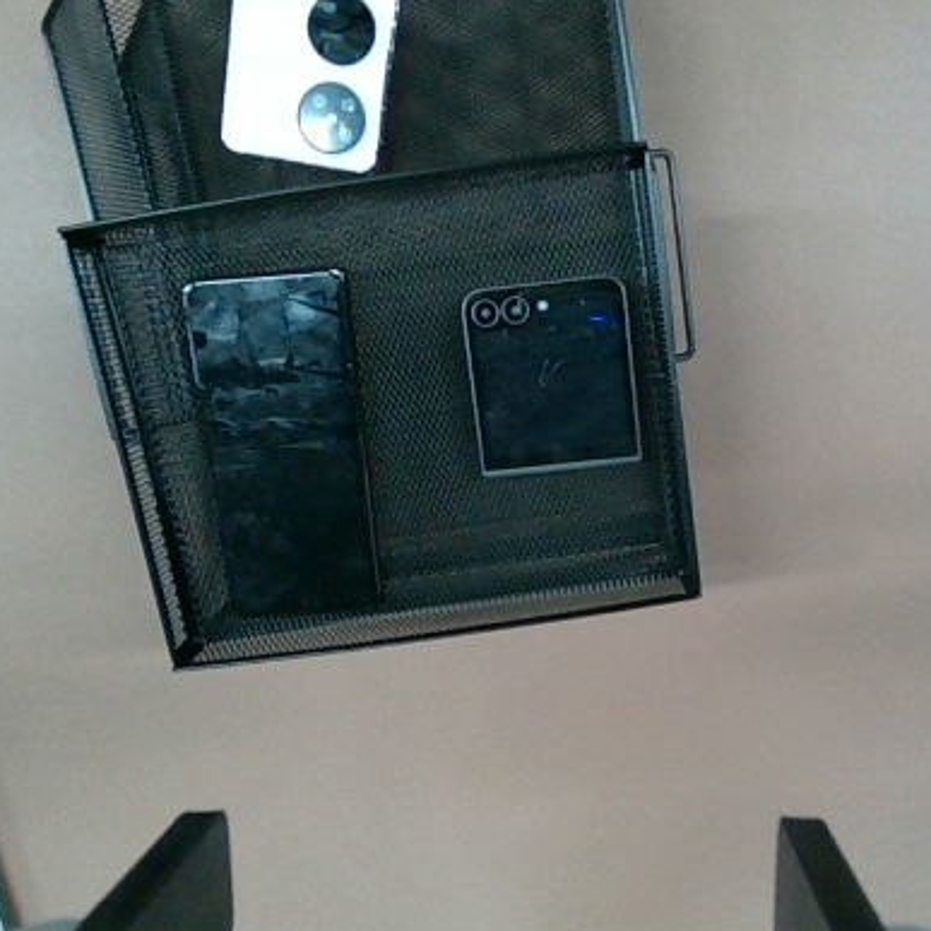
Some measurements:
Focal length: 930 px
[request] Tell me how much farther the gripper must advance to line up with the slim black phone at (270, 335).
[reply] roughly 25.7cm
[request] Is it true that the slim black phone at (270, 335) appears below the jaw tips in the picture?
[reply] no
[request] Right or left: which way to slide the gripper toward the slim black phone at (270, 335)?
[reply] left
